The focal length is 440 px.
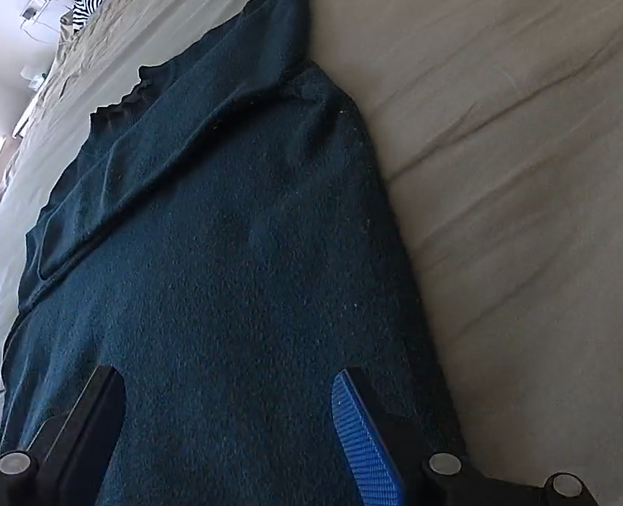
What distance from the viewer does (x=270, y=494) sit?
0.18 m

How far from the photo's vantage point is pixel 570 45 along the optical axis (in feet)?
0.58

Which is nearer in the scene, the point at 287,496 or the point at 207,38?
the point at 287,496

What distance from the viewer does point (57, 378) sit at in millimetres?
344

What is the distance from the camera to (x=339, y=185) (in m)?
0.22

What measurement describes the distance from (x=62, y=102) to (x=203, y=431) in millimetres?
998

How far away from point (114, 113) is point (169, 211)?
0.26 meters

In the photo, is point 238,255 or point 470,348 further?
point 238,255

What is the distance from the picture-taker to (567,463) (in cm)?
12.0

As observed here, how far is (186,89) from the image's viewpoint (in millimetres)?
391

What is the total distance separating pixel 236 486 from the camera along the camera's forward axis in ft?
0.63

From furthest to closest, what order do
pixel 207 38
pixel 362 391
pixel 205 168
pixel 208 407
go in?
pixel 207 38
pixel 205 168
pixel 208 407
pixel 362 391

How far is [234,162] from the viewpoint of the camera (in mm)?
308

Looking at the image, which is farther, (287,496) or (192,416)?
(192,416)

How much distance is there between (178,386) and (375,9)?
0.951ft

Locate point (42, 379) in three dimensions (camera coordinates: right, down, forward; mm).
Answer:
(-271, 132, 383)

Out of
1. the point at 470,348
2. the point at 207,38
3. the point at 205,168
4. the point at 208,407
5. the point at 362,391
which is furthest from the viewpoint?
the point at 207,38

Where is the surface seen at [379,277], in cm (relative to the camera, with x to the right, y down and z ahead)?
(2.9, 1.0, 18.9)

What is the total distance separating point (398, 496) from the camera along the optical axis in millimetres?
70

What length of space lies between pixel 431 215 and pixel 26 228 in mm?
689

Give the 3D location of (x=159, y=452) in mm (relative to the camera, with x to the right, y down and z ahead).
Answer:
(-86, 119, 233)

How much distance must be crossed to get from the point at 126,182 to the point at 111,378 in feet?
1.09

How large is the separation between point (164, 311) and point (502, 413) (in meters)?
0.22
